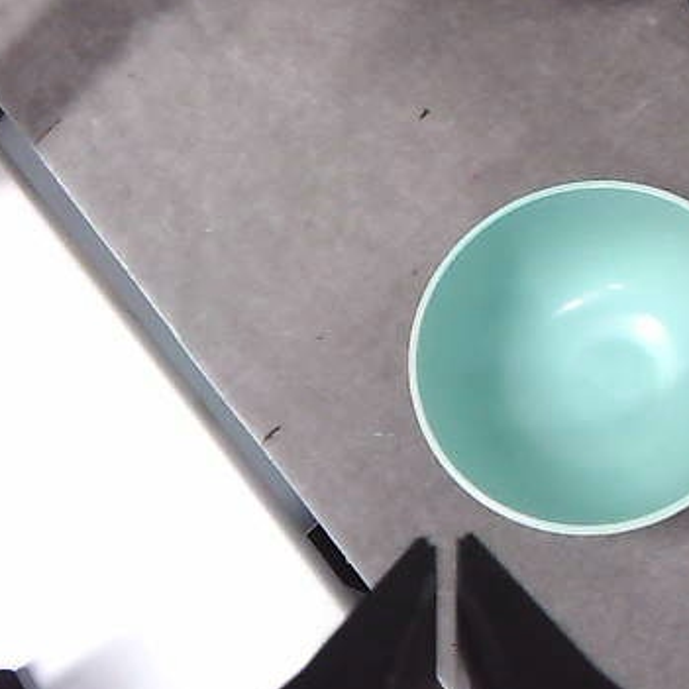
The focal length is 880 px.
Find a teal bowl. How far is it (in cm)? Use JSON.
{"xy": [593, 348], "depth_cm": 34.0}
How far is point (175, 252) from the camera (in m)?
0.420
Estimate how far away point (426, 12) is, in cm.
41.6
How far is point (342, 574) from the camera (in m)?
0.353
